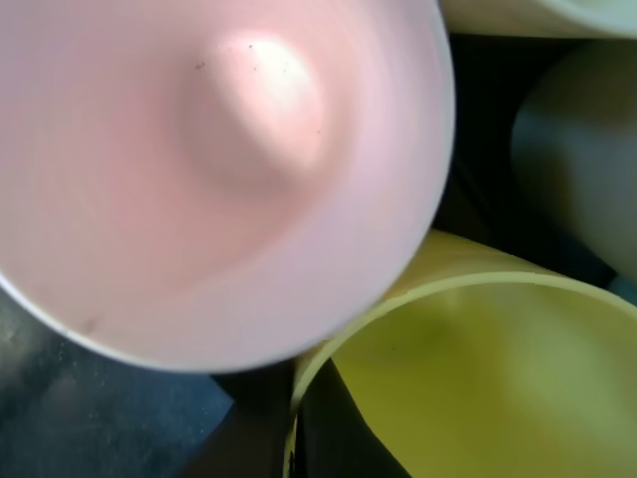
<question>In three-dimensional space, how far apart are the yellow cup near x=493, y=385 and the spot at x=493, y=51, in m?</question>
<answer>0.106 m</answer>
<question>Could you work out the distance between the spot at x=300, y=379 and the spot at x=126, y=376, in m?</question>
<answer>0.119 m</answer>
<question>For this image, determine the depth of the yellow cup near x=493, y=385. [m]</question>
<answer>0.138 m</answer>
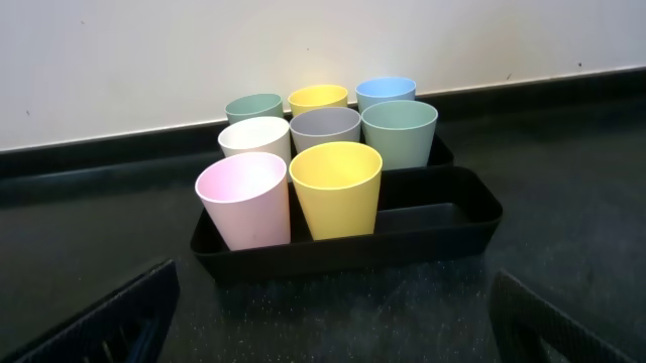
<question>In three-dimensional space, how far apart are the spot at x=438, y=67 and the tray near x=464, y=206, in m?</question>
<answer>0.234 m</answer>
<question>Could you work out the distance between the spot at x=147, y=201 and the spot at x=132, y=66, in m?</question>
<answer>0.187 m</answer>
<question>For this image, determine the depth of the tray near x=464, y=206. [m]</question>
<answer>0.313 m</answer>
